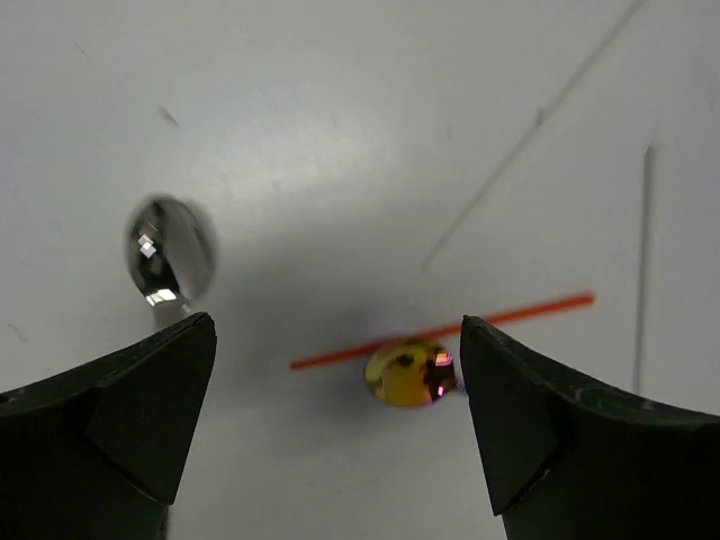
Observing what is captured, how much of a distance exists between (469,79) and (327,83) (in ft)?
0.263

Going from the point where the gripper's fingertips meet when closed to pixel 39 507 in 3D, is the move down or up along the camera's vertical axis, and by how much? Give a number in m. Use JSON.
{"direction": "down", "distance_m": 0.021}

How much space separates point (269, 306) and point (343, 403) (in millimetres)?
74

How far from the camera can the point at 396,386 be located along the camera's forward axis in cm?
24.2

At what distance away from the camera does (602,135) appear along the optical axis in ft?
0.858

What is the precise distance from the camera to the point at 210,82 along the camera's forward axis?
22.9cm

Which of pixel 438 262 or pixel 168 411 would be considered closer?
pixel 168 411

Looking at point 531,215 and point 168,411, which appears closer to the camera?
point 168,411

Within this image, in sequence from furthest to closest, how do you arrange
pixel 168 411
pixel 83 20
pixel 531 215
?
pixel 531 215 → pixel 83 20 → pixel 168 411

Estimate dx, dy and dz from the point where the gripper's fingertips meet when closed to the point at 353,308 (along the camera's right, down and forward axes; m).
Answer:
(0.007, 0.003, 0.107)

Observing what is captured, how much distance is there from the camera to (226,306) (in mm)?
247

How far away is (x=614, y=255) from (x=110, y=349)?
0.996ft

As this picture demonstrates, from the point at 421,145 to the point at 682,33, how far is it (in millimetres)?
172

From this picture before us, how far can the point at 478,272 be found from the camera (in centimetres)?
26.3

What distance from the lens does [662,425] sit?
0.053 m

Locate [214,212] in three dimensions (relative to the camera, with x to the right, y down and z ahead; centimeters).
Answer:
(-7.4, -3.4, 23.9)

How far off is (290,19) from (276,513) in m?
0.283

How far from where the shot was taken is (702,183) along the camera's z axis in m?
0.274

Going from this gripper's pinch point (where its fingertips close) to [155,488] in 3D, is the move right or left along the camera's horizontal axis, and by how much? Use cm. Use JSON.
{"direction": "left", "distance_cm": 4.2}

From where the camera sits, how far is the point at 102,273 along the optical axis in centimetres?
23.6

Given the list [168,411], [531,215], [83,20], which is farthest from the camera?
[531,215]

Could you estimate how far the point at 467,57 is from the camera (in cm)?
24.5

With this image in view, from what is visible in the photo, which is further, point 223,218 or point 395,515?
point 395,515

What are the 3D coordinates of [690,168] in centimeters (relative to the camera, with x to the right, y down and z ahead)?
(21.1, -6.6, 27.2)

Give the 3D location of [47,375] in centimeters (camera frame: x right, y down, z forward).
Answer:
(-16.7, 5.5, 24.0)

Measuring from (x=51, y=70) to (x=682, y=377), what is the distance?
0.416 metres

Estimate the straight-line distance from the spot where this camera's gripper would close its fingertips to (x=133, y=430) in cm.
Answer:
7.1
